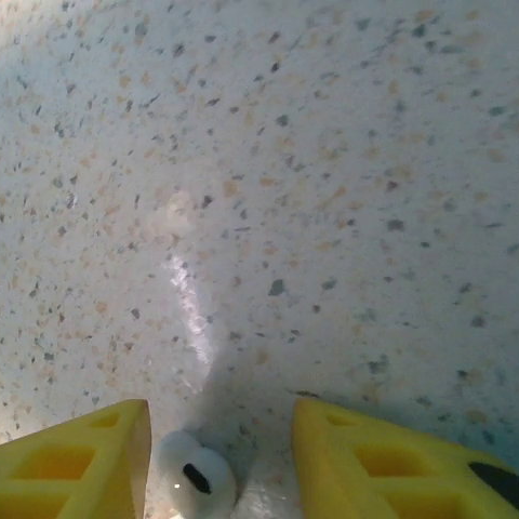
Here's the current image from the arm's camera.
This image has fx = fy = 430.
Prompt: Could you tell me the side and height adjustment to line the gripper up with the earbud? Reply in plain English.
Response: 0.5 cm left and 1.6 cm down in the end effector's frame.

